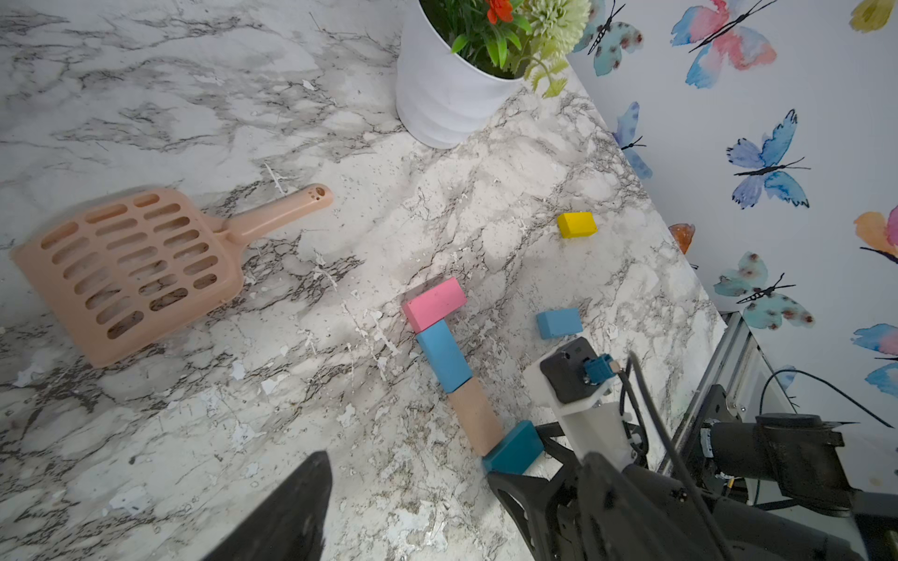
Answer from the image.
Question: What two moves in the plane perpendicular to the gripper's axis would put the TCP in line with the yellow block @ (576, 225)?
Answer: 17.4 cm right, 4.1 cm down

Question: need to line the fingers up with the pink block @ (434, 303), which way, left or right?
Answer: left

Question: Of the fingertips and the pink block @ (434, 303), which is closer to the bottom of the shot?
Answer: the fingertips

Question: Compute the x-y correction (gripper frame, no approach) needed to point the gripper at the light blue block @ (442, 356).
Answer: 1.0 cm left, 9.7 cm down

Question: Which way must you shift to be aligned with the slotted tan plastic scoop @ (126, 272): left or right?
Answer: left

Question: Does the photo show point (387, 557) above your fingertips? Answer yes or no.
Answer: no

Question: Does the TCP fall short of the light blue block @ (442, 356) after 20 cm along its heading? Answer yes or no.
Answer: no

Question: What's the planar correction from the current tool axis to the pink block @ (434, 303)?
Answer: 1.7 cm left, 6.2 cm down

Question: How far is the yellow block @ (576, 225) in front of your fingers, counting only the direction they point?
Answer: 36.9 cm

